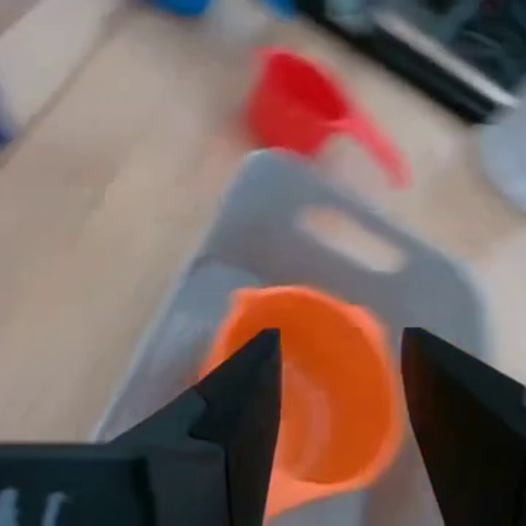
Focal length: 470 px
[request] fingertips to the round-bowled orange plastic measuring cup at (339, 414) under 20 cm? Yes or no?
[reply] Yes
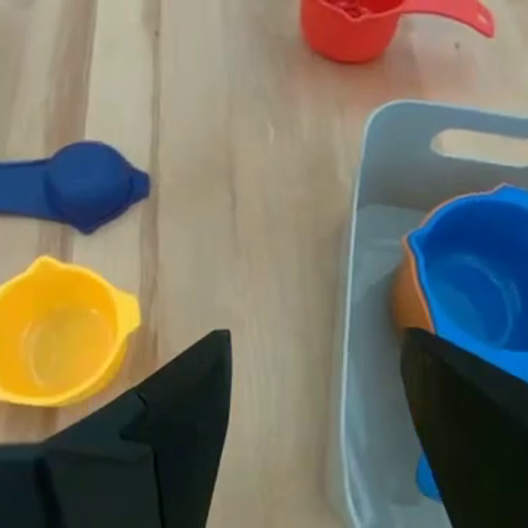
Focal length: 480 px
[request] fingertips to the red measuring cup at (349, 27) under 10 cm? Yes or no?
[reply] No
